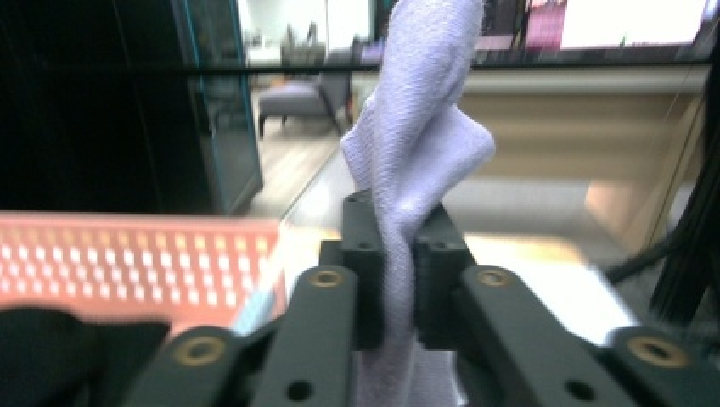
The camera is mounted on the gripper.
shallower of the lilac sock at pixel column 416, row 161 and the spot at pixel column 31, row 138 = lilac sock at pixel column 416, row 161
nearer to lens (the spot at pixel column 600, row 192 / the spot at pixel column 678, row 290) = spot at pixel column 678, row 290
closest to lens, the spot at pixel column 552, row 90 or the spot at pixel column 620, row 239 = spot at pixel column 552, row 90
